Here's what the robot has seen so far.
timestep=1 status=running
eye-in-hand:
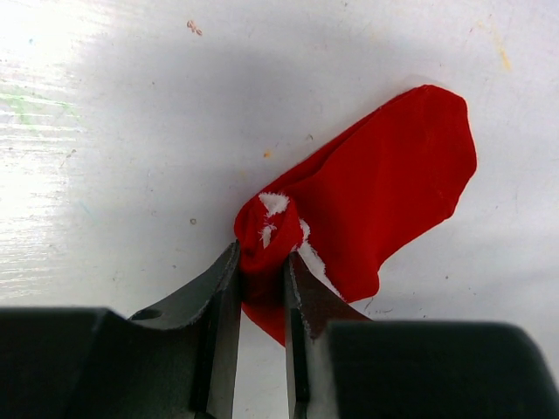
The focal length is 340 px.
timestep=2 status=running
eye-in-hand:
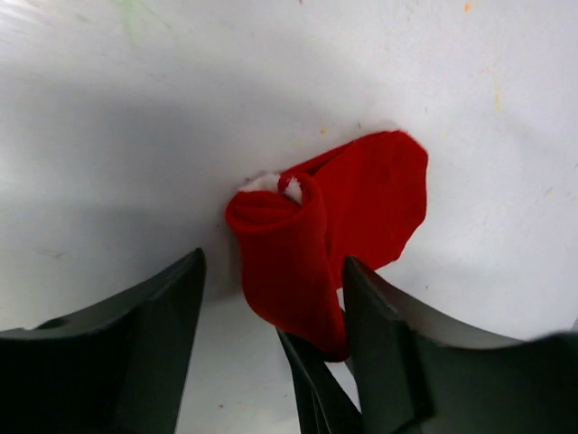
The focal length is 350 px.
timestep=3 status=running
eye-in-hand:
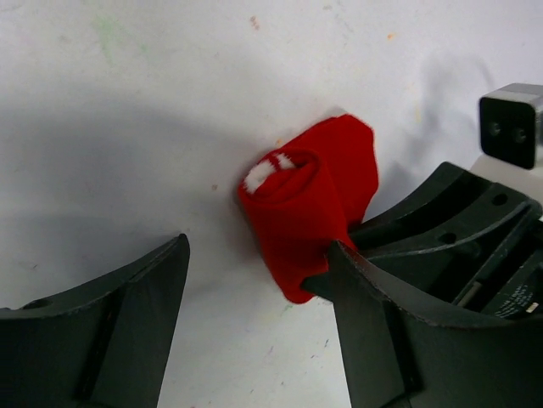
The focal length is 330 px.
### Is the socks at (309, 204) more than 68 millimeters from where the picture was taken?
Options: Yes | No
Yes

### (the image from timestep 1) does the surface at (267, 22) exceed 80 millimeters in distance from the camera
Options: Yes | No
Yes

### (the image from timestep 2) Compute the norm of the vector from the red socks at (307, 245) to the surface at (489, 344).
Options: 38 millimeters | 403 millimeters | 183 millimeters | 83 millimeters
83 millimeters

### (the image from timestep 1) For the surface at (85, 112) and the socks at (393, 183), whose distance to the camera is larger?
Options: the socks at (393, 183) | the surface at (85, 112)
the socks at (393, 183)

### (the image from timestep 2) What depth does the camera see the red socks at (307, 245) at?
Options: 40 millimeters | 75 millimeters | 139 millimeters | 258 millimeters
139 millimeters

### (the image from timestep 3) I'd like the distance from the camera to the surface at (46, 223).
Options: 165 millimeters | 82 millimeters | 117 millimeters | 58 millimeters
117 millimeters

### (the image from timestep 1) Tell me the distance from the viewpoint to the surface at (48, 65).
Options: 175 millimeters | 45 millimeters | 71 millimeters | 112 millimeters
112 millimeters

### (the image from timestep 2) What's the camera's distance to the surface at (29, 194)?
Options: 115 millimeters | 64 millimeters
115 millimeters

